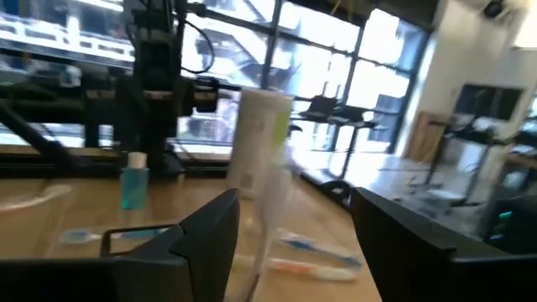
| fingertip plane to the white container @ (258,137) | 16 in |
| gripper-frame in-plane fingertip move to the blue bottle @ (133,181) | Left: 9 in and down: 5 in |
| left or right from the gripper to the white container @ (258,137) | Left |
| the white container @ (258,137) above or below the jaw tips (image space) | Above |
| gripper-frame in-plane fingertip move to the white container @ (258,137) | Left: 2 in and down: 4 in |
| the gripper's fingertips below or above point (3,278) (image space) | Above |
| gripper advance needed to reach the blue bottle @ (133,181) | 11 in |
